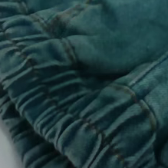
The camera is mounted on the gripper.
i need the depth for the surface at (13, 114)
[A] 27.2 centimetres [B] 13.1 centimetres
A
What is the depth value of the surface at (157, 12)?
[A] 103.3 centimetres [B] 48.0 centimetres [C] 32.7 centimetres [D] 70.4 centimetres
C
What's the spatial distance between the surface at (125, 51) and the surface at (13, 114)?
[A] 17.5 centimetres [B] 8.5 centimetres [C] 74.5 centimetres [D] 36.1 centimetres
B
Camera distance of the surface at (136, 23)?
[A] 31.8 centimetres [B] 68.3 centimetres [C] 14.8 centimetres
A
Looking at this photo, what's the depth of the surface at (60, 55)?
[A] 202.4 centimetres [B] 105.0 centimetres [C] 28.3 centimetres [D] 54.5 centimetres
C
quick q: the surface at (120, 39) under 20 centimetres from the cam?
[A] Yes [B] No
B
